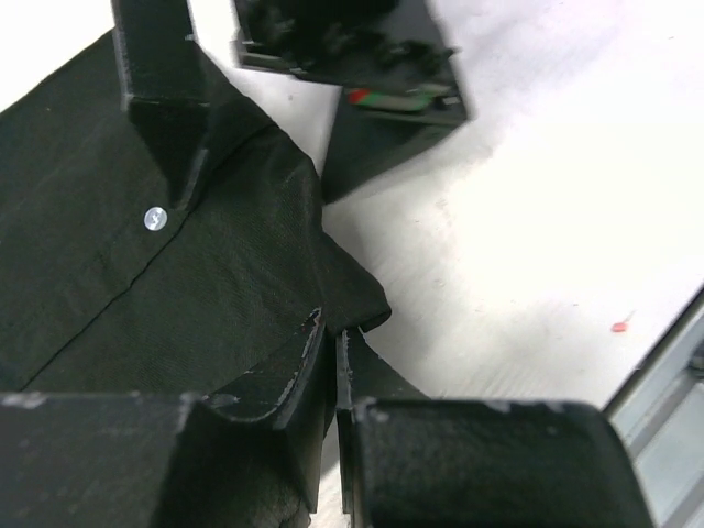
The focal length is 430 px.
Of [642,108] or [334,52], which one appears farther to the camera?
[642,108]

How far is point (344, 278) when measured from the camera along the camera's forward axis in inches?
7.54

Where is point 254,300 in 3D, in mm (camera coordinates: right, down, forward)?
(-45, 15, 205)

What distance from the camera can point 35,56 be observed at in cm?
28.7

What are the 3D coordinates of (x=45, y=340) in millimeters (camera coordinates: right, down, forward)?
(-150, 35, 210)

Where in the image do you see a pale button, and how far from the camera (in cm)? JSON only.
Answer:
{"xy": [154, 219], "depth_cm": 22.1}

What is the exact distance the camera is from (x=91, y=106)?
24.6cm

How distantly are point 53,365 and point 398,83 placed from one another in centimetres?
20.3

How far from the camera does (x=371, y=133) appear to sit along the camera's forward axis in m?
0.200

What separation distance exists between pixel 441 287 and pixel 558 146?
96mm

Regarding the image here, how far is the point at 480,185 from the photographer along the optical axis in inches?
8.85

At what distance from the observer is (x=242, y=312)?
0.672 feet

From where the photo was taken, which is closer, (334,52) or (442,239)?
(334,52)

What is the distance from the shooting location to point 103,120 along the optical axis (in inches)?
9.55

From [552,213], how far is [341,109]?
0.118 metres

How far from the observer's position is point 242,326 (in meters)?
0.203

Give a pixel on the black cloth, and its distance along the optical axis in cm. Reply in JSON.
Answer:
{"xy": [164, 276], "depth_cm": 21.4}

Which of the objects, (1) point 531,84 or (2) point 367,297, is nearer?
(2) point 367,297

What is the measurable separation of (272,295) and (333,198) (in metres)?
0.059
